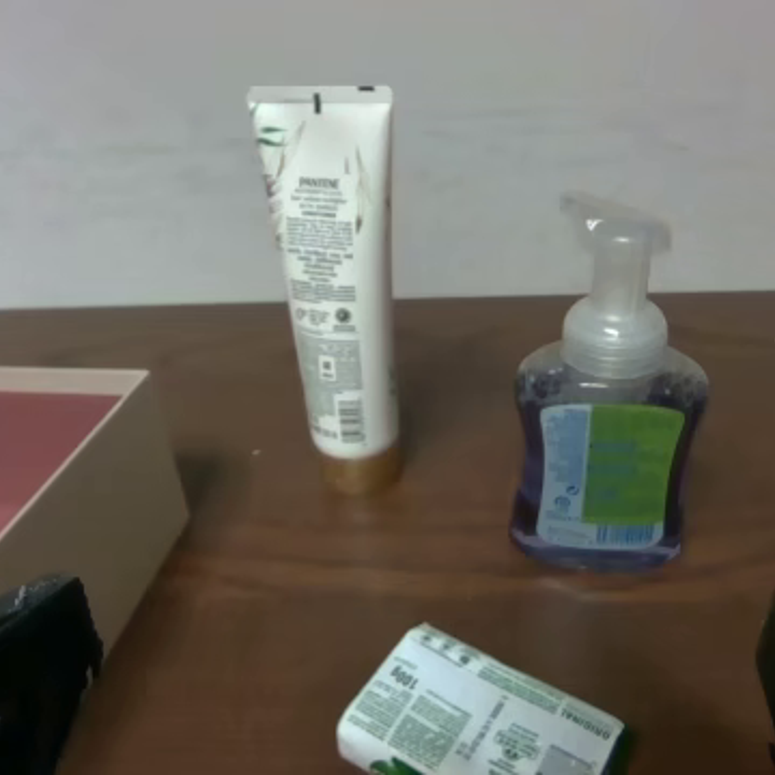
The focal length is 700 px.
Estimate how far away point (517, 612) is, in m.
0.312
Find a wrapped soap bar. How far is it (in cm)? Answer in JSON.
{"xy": [485, 711], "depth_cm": 24.0}
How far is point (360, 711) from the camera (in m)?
0.243
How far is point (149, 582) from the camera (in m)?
0.341
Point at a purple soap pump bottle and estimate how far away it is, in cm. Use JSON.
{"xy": [599, 440], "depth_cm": 28.9}
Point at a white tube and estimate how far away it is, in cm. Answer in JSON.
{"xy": [330, 268], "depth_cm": 33.1}
